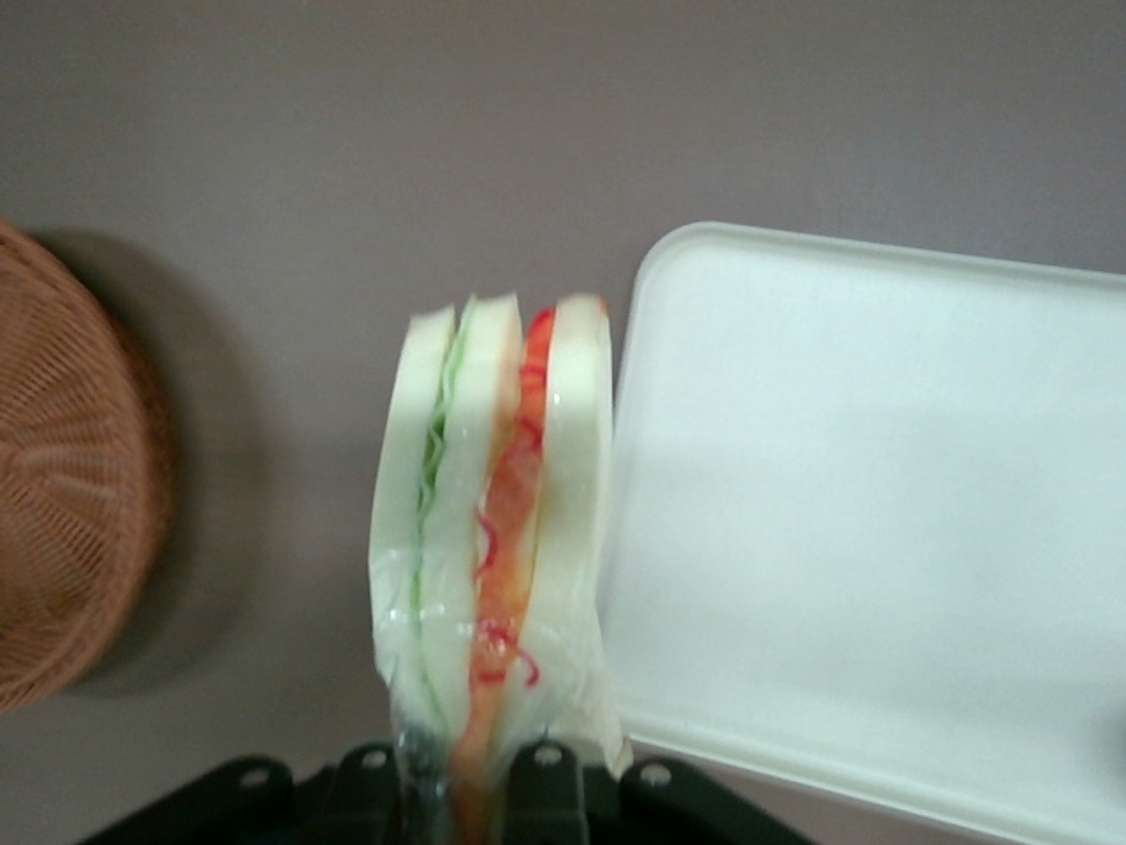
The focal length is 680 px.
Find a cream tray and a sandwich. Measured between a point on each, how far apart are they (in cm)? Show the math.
Cream tray: pixel (880, 530), depth: about 33.2 cm
Sandwich: pixel (493, 562), depth: about 14.0 cm
Difference across the image: about 16.9 cm
Depth difference = 33.2 - 14.0 = 19.2 cm
Straight-line distance = sqrt(difference across the image^2 + depth difference^2) = sqrt(16.9^2 + 19.2^2) = 25.6 cm
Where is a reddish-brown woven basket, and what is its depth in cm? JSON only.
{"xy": [64, 511], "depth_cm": 40.8}
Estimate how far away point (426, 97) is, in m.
0.361
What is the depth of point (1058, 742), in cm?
32.4
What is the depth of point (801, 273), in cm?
33.0
